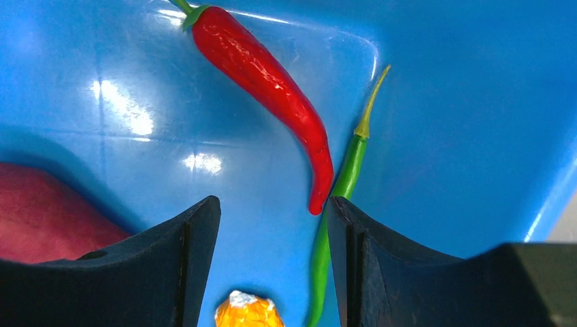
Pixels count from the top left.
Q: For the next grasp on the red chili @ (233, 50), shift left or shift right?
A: Left.
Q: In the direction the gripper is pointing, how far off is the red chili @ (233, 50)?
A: ~6.0 cm.
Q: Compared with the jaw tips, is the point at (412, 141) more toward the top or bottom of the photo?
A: Top.
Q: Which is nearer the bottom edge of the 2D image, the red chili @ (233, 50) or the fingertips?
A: The fingertips.
